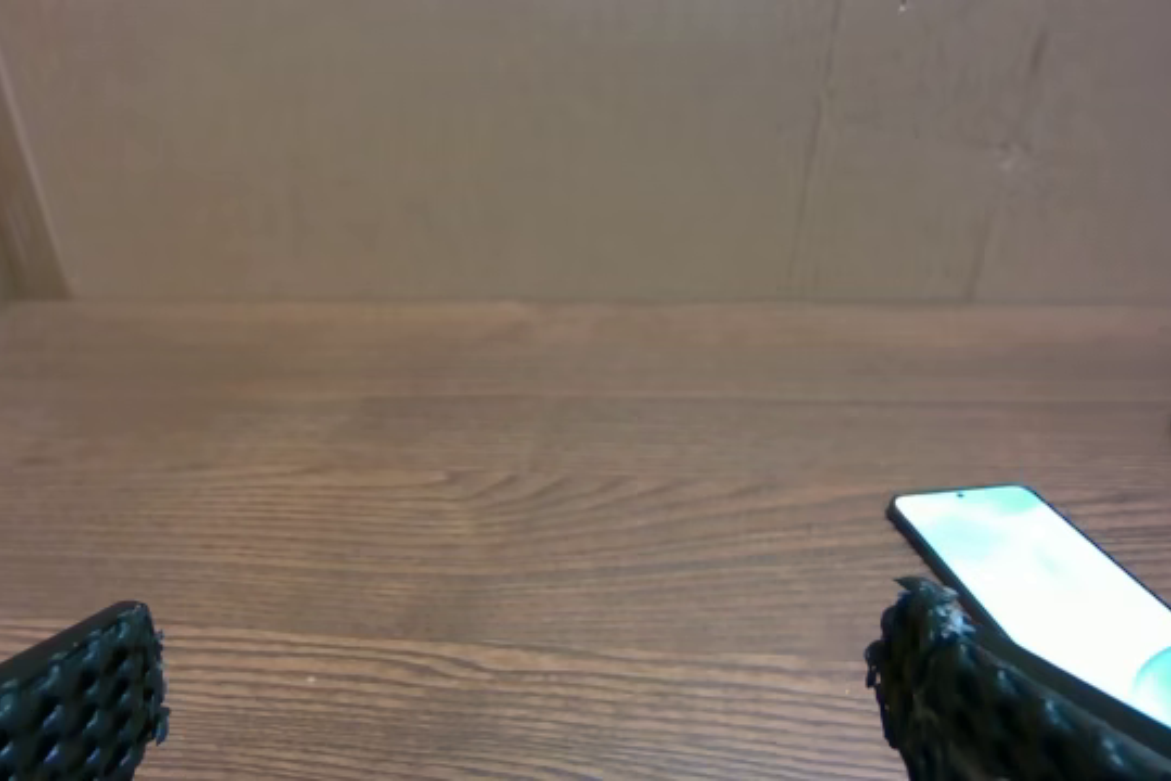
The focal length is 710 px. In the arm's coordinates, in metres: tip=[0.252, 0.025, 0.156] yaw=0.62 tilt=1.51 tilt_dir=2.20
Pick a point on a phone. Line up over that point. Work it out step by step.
Phone: at (1041, 584)
Going straight down, the gripper lands: below the image
Gap right in the image ≈ 0.235 m
Gap up in the image ≈ 0.160 m
Image right, in the arm's axes = (cos(yaw), sin(yaw)) = (cos(0.62), sin(0.62)) = (0.814, 0.581)
Image up, in the arm's axes = (-sin(yaw), cos(yaw)) = (-0.581, 0.814)
Move = gap right · image right + gap up · image up = 0.235 · (0.814, 0.581) + 0.160 · (-0.581, 0.814) = (0.098, 0.267) m
Target = tip + move = (0.252, 0.025) + (0.098, 0.267) = (0.350, 0.292) m
Distance to move = √(0.098² + 0.267²) = 0.284 m
Already lined up (within 0.02 m)? 0.284 ≥ 0.02, so no
